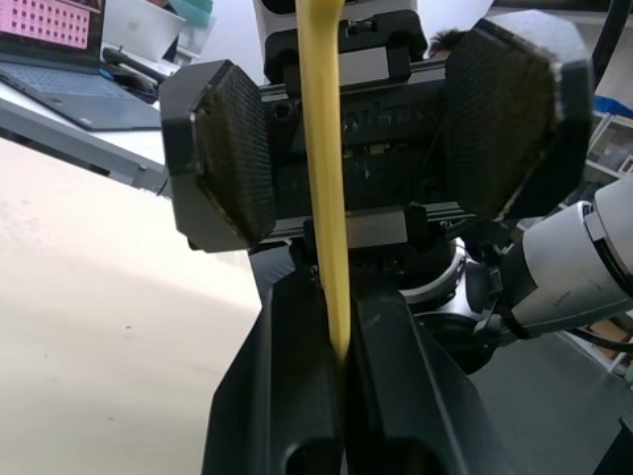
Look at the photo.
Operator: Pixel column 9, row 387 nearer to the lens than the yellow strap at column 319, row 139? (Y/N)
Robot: N
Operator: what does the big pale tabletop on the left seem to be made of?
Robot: it looks like light wood or a wood-like laminate.
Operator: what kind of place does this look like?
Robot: it looks like a lab or workshop, with a robot arm, tables and shelving around.
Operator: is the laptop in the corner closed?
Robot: no, it's open
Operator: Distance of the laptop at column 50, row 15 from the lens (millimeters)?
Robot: 903mm
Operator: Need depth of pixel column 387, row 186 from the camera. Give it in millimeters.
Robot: 128mm
